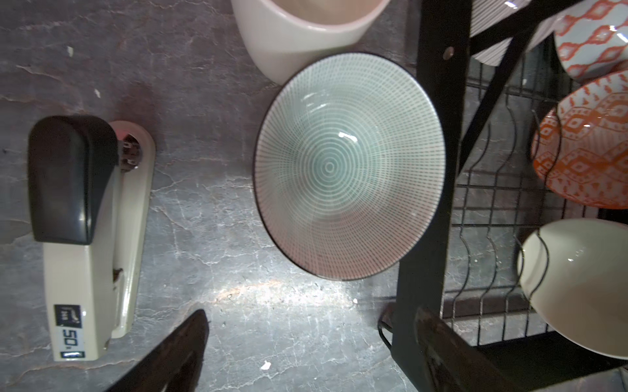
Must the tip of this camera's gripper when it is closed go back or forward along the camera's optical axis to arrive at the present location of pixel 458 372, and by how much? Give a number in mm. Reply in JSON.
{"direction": "back", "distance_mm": 26}

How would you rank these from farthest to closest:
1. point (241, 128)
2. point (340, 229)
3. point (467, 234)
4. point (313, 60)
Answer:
point (467, 234)
point (241, 128)
point (340, 229)
point (313, 60)

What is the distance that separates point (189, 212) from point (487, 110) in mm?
227

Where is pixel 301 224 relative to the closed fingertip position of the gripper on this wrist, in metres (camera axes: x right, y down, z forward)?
(-0.006, -0.032, 0.054)

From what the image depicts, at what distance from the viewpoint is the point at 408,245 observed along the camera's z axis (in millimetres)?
140

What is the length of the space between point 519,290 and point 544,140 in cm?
17.4

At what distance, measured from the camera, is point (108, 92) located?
162mm

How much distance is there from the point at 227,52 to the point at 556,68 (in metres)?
0.366

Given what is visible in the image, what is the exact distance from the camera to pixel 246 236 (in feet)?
0.638

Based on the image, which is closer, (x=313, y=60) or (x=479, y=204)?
(x=313, y=60)

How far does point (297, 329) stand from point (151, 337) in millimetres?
124

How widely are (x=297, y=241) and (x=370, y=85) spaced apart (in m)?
0.097

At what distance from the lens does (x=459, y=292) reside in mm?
257

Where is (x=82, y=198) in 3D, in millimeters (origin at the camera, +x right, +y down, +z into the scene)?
(-121, 2, 117)

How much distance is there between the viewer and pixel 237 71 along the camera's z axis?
182mm

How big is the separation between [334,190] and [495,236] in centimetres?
22.8

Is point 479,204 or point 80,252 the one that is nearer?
point 80,252

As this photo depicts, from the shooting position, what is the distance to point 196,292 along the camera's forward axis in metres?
0.188

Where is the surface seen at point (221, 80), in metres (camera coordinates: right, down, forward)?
(-0.074, -0.087, 0.179)

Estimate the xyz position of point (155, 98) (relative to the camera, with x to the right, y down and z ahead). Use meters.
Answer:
(-0.120, -0.069, 0.169)

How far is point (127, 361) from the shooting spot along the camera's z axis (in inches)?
7.07

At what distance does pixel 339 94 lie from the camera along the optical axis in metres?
0.144

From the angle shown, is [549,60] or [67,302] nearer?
[67,302]

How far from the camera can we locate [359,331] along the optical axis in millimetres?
230

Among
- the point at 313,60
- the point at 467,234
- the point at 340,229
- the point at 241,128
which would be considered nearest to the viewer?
the point at 313,60

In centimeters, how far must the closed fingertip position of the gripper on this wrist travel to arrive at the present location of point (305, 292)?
12.4

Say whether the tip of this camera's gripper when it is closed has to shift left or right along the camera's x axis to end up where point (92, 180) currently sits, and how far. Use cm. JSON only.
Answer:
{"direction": "left", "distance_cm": 11.7}
